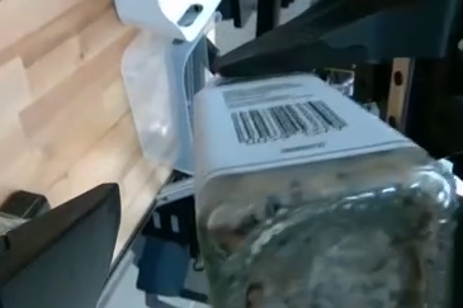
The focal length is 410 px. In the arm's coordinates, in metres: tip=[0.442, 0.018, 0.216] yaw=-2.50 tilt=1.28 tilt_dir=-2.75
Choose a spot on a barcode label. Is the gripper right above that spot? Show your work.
Barcode label: pixel (306, 118)
Where the gripper would land: left of the image
Offset right in the image ~ 0.003 m
Offset up in the image ~ 0.025 m
Image right, in the arm's axes = (cos(yaw), sin(yaw)) = (cos(-2.50), sin(-2.50)) = (-0.801, -0.598)
Image up, in the arm's axes = (-sin(yaw), cos(yaw)) = (0.598, -0.801)
Move = offset right * image right + offset up * image up = 0.003 * (-0.801, -0.598) + 0.025 * (0.598, -0.801) = (0.013, -0.022) m
Target = tip + move = (0.442, 0.018) + (0.013, -0.022) = (0.455, -0.004) m
Length of the move = sqrt(0.013**2 + (-0.022)**2) = 0.026 m
Lined up (within 0.02 m)? 0.026 >= 0.02, so no
